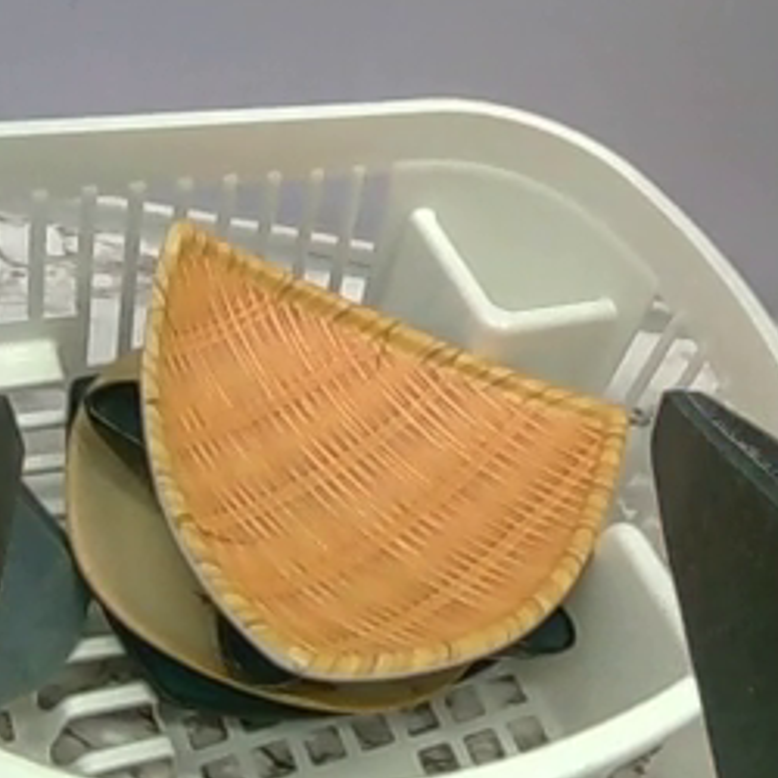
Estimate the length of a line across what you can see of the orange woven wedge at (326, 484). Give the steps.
True size ≈ 18.3 cm
Edge pixels: (143, 405), (566, 587)
Apparent size = √((566 − 143)² + (587 − 405)²) = 460 px
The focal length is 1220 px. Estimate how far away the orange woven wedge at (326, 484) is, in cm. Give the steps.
Depth = focal length × true size / apparent size = 1220 × 18.3 / 460 = 48.5 cm
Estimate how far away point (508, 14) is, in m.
0.681
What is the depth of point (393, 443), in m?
0.552
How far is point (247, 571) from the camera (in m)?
0.449
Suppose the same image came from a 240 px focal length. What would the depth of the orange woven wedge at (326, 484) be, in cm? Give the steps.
Depth = focal length × true size / apparent size = 240 × 18.3 / 460 = 9.5 cm
